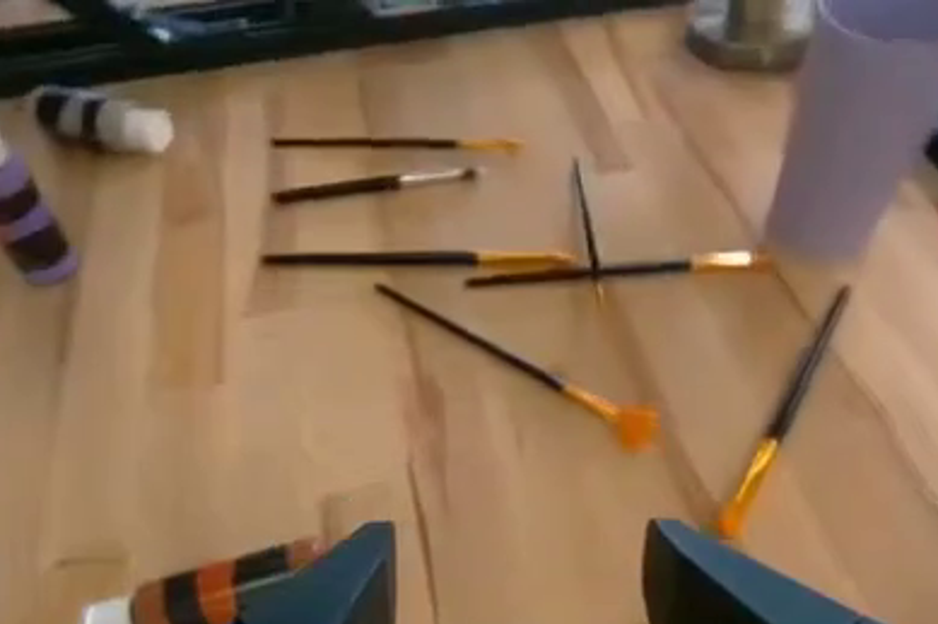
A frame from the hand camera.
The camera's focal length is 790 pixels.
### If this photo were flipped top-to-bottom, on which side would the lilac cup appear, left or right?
right

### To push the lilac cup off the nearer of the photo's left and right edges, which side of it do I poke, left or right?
left

